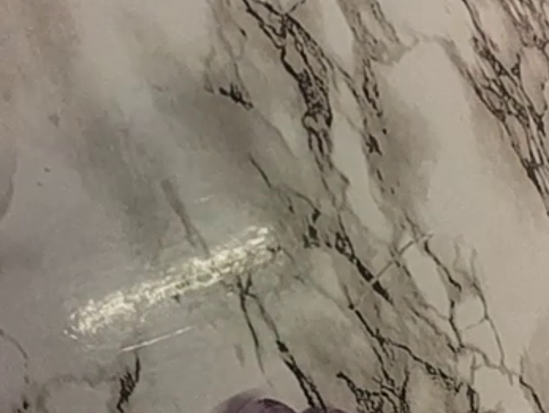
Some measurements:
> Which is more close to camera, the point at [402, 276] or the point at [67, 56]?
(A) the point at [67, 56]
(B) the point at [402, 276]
(A) the point at [67, 56]
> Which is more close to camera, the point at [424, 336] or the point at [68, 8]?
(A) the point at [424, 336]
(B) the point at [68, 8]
(B) the point at [68, 8]
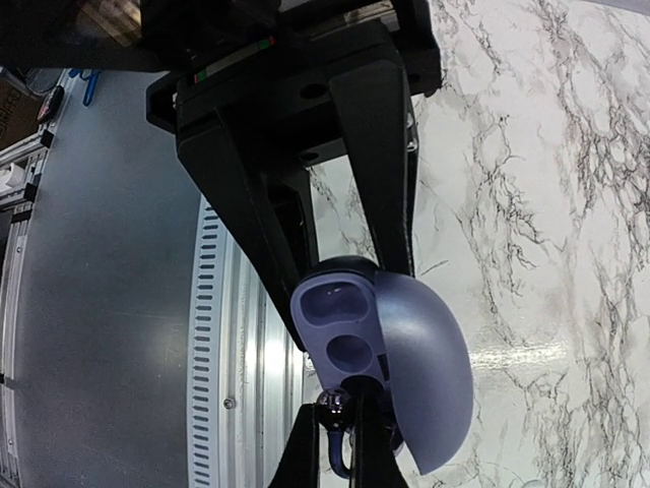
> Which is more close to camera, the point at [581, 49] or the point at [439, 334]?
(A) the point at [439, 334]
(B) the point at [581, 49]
(A) the point at [439, 334]
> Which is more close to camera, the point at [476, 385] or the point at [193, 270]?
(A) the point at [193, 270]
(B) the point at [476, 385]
(B) the point at [476, 385]
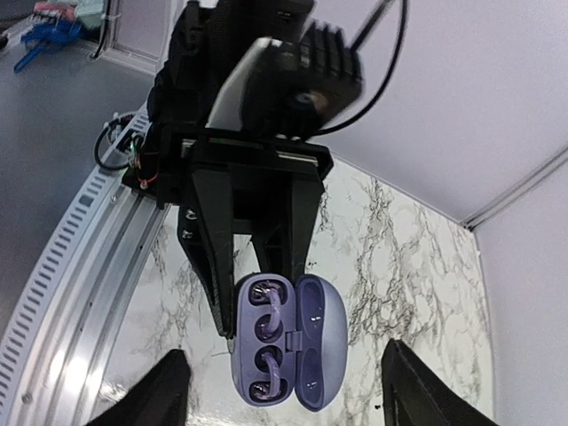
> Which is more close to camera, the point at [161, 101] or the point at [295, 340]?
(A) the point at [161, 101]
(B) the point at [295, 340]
(B) the point at [295, 340]
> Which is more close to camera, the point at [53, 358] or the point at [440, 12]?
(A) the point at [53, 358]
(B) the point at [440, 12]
(A) the point at [53, 358]
